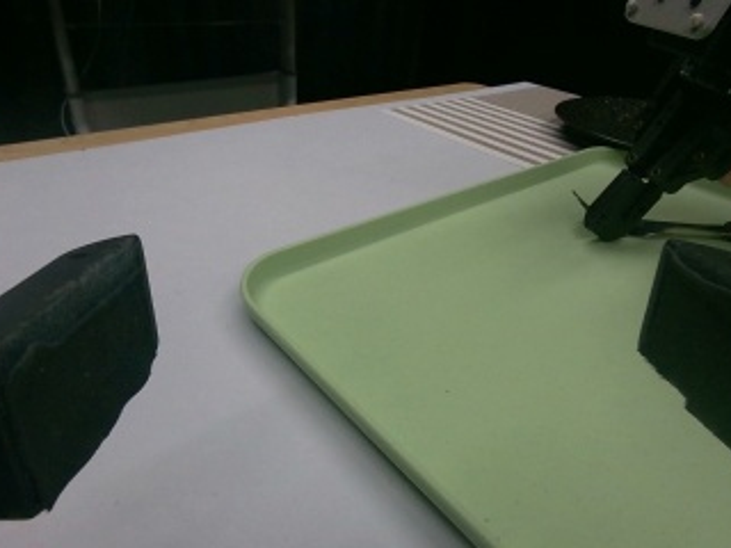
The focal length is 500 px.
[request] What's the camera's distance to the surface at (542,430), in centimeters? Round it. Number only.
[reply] 19
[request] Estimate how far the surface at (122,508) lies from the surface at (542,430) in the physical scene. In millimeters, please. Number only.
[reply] 150
